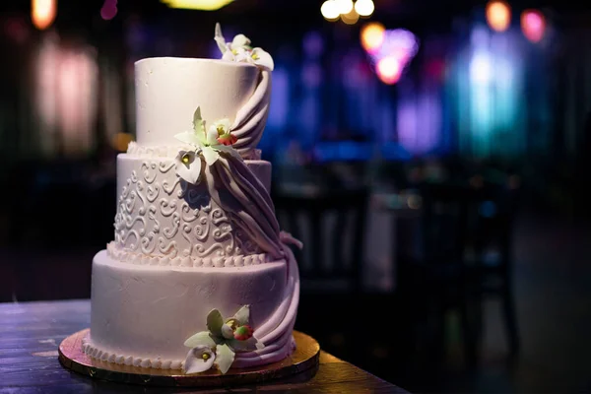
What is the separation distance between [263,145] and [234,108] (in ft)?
35.0

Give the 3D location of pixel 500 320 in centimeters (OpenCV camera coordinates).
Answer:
(153, 92, 587)

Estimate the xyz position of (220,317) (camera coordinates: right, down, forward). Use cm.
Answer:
(-18, 29, 190)

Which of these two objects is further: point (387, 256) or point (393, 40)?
point (393, 40)

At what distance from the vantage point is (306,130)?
13.2m

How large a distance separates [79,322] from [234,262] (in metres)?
0.77

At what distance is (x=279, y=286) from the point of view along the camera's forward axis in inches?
83.3

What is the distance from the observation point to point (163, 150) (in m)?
2.06

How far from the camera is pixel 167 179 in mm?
2004

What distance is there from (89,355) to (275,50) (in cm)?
1109

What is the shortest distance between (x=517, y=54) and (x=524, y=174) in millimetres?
2017

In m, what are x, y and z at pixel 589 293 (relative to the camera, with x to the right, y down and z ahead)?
(2.54, 0.83, 6.82)

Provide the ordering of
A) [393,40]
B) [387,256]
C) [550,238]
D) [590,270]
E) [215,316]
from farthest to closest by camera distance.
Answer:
1. [393,40]
2. [550,238]
3. [590,270]
4. [387,256]
5. [215,316]

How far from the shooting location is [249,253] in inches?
81.7

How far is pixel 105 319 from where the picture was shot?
2062 millimetres

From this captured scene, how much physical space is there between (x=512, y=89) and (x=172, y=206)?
12.2 meters

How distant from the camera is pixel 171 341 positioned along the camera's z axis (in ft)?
6.40

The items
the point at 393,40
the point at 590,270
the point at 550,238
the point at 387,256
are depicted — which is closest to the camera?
the point at 387,256

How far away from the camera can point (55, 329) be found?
7.89 feet

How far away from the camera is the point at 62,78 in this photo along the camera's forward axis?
11234 millimetres

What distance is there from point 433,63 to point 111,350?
1198cm

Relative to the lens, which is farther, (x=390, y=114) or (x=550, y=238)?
(x=390, y=114)

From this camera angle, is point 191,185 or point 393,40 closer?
point 191,185
